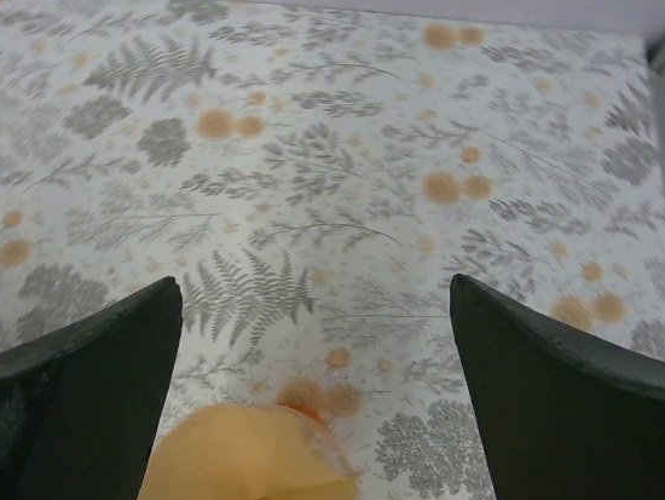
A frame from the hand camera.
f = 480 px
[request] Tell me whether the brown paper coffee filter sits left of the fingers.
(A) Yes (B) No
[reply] (A) Yes
